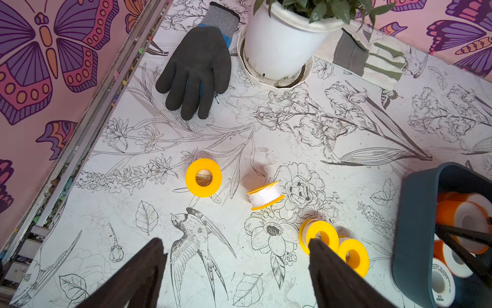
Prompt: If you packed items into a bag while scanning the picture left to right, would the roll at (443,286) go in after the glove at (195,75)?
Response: yes

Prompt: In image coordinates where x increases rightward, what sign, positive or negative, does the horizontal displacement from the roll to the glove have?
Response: negative

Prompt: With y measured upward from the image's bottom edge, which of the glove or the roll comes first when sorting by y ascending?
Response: the roll

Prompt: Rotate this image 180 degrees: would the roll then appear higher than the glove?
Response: yes

